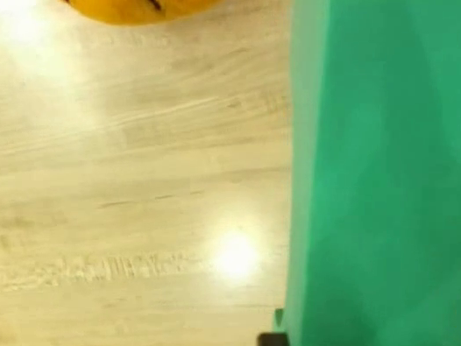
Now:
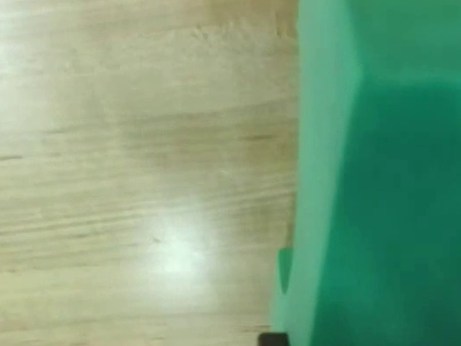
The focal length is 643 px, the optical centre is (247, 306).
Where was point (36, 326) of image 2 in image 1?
out of view
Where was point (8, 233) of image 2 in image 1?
out of view
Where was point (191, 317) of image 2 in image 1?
[73, 199]
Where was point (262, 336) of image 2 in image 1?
on the gripper
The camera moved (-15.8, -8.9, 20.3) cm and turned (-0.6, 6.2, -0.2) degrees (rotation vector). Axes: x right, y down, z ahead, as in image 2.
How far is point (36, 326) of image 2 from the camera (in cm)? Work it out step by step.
Same point in image 1: out of view, so can't triangulate
Depth by eye ~ 26.4 cm
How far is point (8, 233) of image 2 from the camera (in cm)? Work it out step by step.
Same point in image 1: out of view, so can't triangulate
Depth by eye ~ 23.9 cm
